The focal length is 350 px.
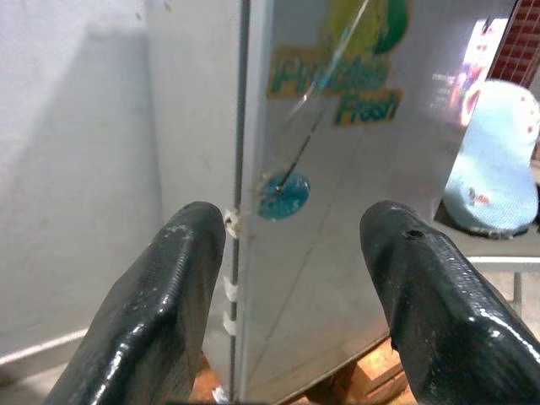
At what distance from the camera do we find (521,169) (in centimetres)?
99.4

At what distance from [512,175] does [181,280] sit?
3.854 ft

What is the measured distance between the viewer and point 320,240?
497 mm

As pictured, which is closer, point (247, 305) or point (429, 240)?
point (429, 240)

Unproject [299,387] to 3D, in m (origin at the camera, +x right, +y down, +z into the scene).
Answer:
(0.059, 0.380, 0.702)

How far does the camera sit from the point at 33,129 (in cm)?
66.4

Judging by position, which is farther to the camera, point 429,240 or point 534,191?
point 534,191

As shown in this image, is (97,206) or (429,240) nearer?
(429,240)

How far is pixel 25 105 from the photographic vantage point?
64.2 centimetres

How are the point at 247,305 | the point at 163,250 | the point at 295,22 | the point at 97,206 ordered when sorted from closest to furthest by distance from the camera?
the point at 163,250, the point at 295,22, the point at 247,305, the point at 97,206

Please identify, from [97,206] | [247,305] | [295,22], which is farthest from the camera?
[97,206]

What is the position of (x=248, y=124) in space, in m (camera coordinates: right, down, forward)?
(-0.024, -0.086, 0.370)

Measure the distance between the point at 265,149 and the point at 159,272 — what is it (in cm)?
32.0

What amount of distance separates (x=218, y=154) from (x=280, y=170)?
0.341 ft

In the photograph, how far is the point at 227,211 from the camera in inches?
18.20

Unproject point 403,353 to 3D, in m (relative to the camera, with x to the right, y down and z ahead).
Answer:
(0.031, 0.035, 0.079)

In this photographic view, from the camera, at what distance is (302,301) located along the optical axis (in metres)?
0.552

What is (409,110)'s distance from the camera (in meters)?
0.470

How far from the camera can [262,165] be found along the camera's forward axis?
383 mm

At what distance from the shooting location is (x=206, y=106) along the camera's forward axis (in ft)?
1.505

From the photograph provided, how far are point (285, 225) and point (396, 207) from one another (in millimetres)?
351

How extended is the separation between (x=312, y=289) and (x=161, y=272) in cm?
51.0

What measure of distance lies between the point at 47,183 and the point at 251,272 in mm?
531
